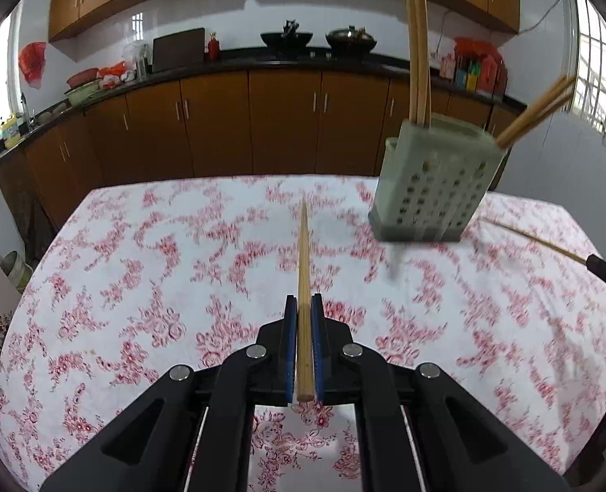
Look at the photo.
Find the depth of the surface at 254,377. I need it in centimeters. 6.7 centimeters
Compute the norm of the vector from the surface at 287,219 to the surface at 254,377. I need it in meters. 0.240 meters
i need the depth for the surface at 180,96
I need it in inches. 40.7 inches
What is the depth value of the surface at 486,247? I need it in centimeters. 28.1 centimeters
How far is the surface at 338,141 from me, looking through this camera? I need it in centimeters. 131.8 centimeters
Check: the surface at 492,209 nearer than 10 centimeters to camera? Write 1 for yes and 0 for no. 0
